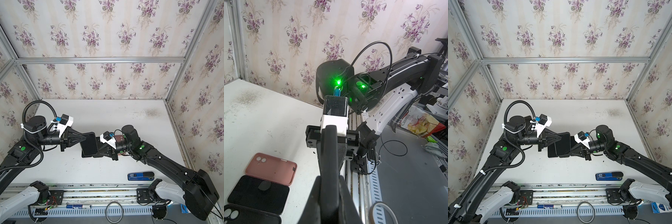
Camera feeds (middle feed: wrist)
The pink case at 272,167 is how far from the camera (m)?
0.424 metres

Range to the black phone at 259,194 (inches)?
14.0 inches

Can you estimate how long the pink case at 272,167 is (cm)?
15.4 centimetres

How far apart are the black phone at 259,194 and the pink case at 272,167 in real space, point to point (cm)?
8.1 centimetres

